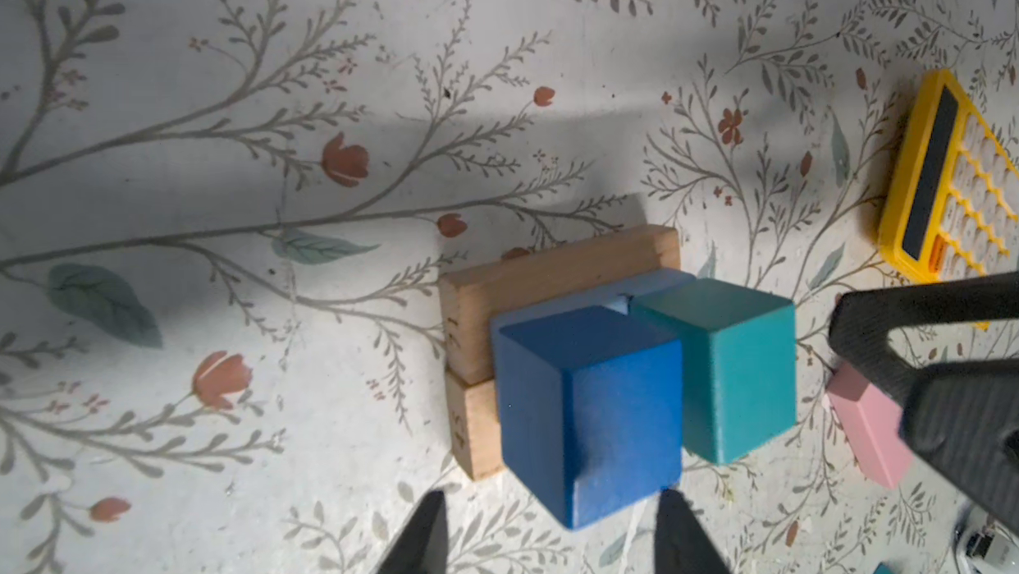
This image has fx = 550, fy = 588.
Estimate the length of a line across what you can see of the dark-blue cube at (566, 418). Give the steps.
Real span ≈ 4.0 cm
Edges: (500, 424), (680, 409)
Apparent span = √((680 - 500)² + (424 - 409)²) = 181 px
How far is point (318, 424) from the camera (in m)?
0.136
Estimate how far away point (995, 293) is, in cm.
14.5
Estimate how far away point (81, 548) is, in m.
0.113
